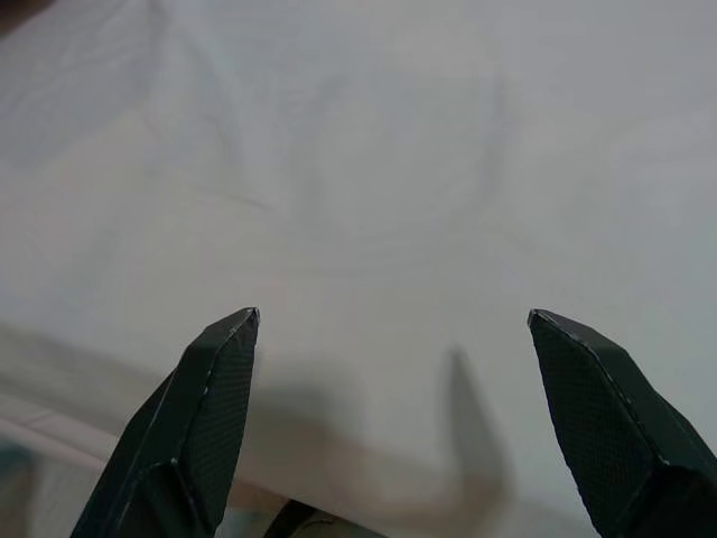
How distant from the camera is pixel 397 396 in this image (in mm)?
150

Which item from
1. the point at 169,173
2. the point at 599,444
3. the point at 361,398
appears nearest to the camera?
the point at 599,444

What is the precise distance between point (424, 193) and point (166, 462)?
152 millimetres

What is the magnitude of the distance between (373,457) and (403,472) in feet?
0.035

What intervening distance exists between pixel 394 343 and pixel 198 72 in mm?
191

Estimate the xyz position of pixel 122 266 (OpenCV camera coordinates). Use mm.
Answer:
(-95, 1, 182)

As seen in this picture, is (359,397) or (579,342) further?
(359,397)

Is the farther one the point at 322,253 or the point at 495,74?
the point at 495,74

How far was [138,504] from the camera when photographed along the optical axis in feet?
0.201

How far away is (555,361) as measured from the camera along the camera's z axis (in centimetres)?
9.7

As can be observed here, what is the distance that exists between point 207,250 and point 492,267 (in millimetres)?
112

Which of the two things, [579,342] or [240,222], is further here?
[240,222]

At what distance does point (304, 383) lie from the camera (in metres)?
0.154

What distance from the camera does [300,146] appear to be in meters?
0.213

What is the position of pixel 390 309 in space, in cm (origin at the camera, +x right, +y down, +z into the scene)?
(1.2, 1.7, 16.5)

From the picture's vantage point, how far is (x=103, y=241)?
0.188 m

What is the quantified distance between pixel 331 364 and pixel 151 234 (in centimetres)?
9.6

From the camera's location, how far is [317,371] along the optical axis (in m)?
0.155

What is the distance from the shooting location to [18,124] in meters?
0.233

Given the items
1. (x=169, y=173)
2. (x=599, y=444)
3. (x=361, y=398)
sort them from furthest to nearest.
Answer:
(x=169, y=173) → (x=361, y=398) → (x=599, y=444)

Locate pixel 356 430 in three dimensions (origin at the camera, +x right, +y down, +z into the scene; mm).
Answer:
(0, 55, 149)

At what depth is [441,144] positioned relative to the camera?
0.210m

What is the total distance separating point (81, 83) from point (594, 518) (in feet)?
0.976
